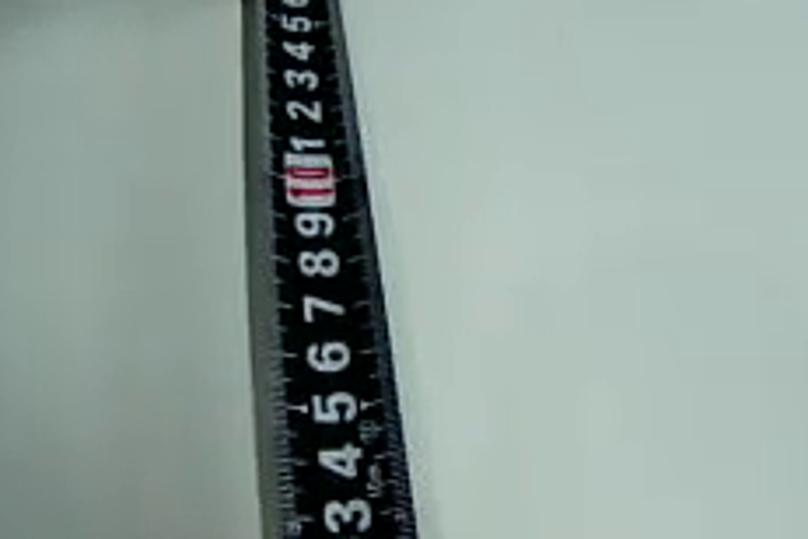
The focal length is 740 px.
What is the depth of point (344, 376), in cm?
13.5
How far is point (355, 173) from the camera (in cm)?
15.8
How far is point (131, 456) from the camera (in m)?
0.14
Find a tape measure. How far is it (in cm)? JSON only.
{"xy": [341, 502], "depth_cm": 12.5}
